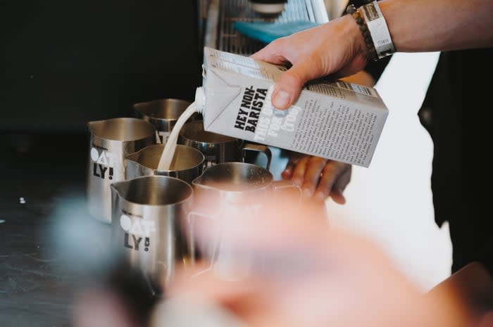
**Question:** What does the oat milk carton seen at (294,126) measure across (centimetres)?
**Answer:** 8.2

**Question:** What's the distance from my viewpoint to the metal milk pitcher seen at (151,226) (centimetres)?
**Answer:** 83.9

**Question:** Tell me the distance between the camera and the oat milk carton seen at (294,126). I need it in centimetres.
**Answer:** 90.2

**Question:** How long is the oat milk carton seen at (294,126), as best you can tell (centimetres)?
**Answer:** 19.3

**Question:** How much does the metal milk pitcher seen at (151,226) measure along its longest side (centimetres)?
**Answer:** 11.3

